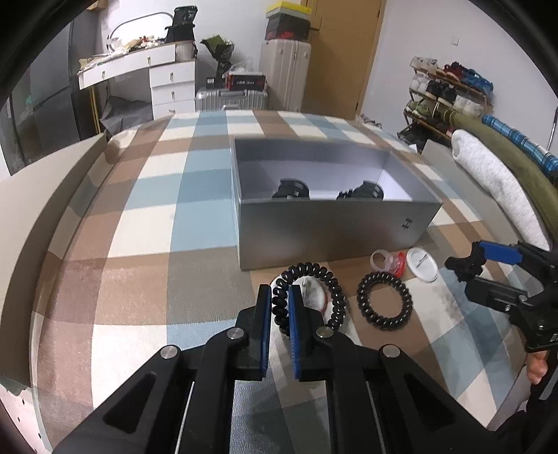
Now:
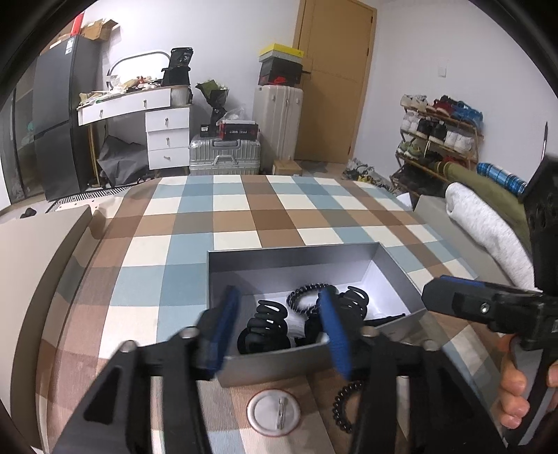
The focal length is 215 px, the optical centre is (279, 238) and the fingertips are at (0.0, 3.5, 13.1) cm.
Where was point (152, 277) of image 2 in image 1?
[169, 183]
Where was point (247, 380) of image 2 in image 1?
[267, 260]
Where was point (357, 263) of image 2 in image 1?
[370, 168]
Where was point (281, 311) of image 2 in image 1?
[304, 189]
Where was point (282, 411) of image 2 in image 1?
[306, 294]
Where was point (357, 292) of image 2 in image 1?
[373, 185]
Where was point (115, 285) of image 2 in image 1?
[130, 193]
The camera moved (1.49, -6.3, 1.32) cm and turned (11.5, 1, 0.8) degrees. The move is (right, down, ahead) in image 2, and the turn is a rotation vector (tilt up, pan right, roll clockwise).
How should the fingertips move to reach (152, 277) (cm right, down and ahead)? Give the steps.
Same point in image 1: (169, 183)
Lens distortion: too large to triangulate
Estimated depth ≈ 21.6 cm
Right of the camera ≈ -14.7 cm
Down from the camera ≈ 4.5 cm
Offset = (right, down, depth) - fingertips = (-14.7, 4.5, 21.6) - (0.0, 3.5, 13.1) = (-14.7, 1.0, 8.5) cm
Would closing now pinch that exact spot? no
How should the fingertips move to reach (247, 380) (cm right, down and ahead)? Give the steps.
Same point in image 1: (267, 260)
Lens distortion: too large to triangulate
Estimated depth ≈ 13.2 cm
Right of the camera ≈ -2.3 cm
Down from the camera ≈ 10.4 cm
Offset = (right, down, depth) - fingertips = (-2.3, 10.4, 13.2) - (0.0, 3.5, 13.1) = (-2.3, 6.9, 0.1) cm
Would closing now pinch that exact spot? no
